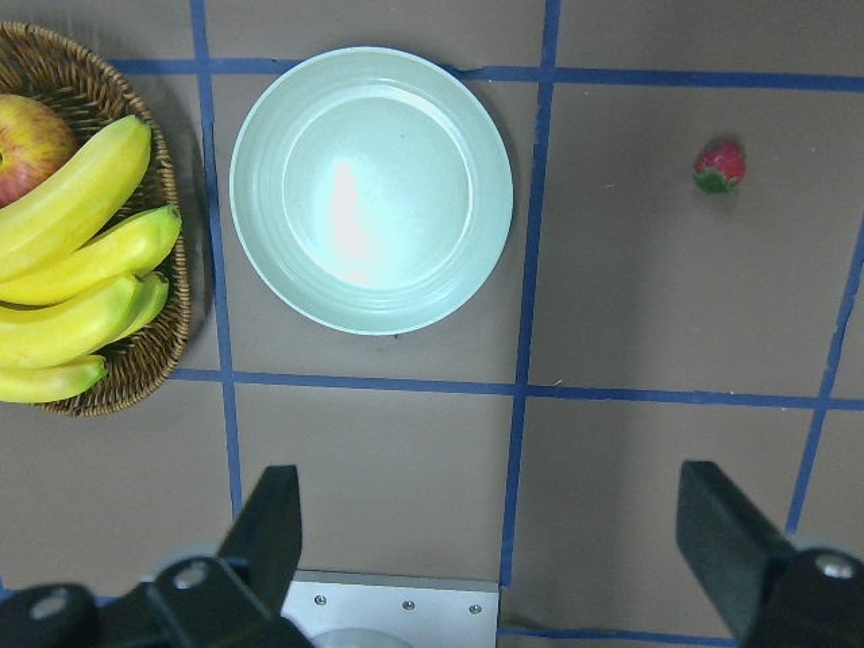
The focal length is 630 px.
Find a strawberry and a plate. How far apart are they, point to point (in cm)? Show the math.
Strawberry: pixel (718, 174), depth ≈ 41.8 cm
Plate: pixel (370, 181), depth ≈ 45.1 cm
Offset across the image ≈ 23.4 cm
Depth offset = 45.1 - 41.8 = 3.3 cm
Distance = sqrt(offset across the image^2 + depth offset^2) = sqrt(23.4^2 + 3.3^2) = 23.6 cm
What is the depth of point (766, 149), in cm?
43.9
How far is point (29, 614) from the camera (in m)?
0.090
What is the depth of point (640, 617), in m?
0.573
